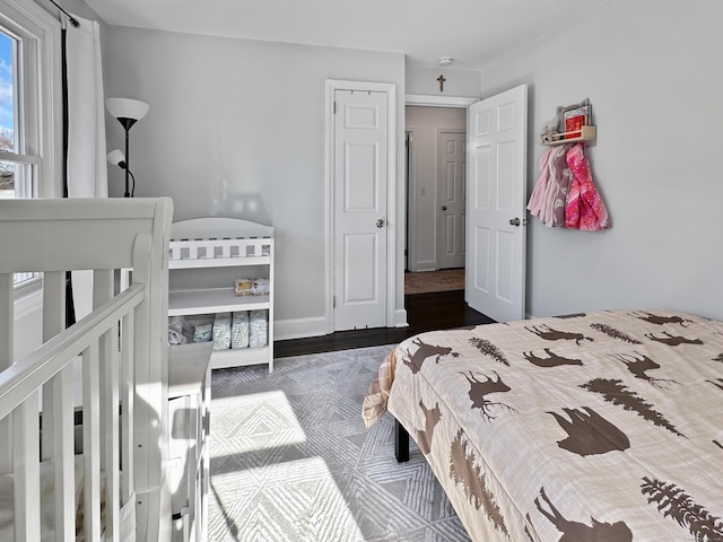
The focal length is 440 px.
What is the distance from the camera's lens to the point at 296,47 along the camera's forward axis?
345 cm

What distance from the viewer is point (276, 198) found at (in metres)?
3.53

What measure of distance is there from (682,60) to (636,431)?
7.26ft

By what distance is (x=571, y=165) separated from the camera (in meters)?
3.09

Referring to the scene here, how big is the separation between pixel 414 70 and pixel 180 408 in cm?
355

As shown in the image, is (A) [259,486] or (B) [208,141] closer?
(A) [259,486]

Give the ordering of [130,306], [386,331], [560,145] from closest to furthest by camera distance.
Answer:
[130,306]
[560,145]
[386,331]

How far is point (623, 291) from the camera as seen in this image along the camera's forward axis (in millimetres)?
2830

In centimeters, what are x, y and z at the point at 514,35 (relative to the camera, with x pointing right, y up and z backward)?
(115, 176, -332)

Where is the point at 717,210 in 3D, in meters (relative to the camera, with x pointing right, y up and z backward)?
(1.80, 0.31, -2.24)

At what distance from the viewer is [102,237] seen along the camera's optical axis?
87 cm

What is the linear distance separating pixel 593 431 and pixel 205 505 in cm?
126

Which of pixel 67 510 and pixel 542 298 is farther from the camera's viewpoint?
pixel 542 298

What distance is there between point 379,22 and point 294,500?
2.93 meters

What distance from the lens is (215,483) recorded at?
5.95 feet

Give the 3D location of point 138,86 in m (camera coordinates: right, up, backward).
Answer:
(-1.60, 1.33, -3.19)

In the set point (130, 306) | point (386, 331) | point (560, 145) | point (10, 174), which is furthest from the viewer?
point (386, 331)

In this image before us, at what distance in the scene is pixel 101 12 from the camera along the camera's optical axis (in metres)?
2.88

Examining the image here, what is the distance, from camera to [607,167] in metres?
2.88

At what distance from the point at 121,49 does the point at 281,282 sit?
6.64 feet

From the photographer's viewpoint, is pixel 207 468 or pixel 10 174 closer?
pixel 207 468

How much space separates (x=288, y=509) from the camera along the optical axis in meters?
1.67

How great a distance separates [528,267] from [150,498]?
3397 mm
